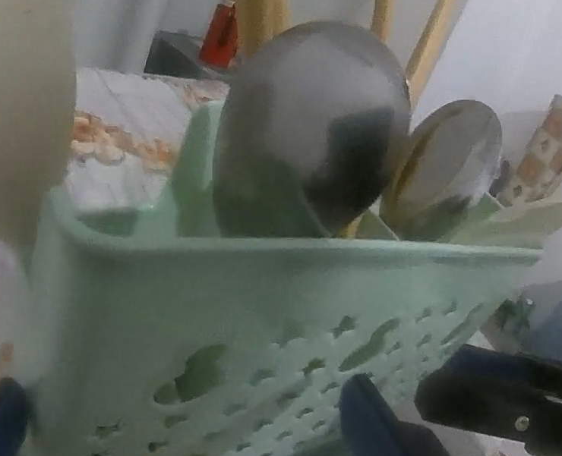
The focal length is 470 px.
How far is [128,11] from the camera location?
0.974 m

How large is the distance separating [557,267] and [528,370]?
1.714 meters

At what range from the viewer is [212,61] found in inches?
43.19

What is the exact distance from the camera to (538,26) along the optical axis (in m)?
1.485

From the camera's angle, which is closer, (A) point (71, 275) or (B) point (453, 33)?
(A) point (71, 275)

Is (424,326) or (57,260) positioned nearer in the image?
(57,260)

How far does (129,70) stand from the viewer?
1.060 m

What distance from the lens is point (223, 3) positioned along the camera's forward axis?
1030mm

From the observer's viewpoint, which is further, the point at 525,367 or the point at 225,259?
the point at 525,367

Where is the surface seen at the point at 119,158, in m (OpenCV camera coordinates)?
(-0.135, -0.060, 0.377)

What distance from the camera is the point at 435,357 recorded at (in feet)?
0.628

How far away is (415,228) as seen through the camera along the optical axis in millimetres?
174

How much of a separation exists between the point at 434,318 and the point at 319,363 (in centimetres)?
5.1

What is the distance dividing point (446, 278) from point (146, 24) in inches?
41.73

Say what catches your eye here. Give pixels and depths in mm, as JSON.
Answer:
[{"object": "perforated mint-green plastic utensil caddy", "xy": [260, 341], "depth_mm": 107}]

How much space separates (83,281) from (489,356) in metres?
0.205

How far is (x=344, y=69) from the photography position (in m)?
0.114

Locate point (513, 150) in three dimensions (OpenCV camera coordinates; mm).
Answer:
(957, -321, 1723)
